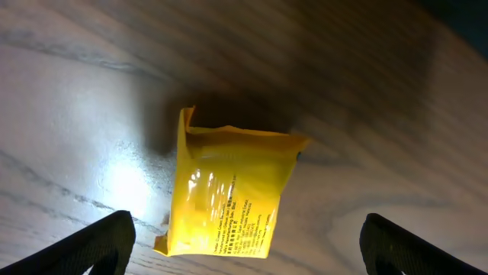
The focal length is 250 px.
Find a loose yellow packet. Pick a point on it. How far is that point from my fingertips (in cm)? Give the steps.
Where the fingertips would meet: at (243, 225), depth ≈ 9.5 cm
Loose yellow packet: at (228, 194), depth ≈ 10.2 cm
Ahead = object depth − fingertip depth = 10.2 − 9.5 = 0.7 cm
Right of the fingertips ≈ -0.6 cm
Down from the fingertips ≈ -1.1 cm
Straight-line distance = √(ahead² + right² + down²) = √(0.7² + (-0.6)² + (-1.1)²) = 1.4 cm
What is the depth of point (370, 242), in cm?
8.9
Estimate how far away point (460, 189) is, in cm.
16.4
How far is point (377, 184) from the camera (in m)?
0.151
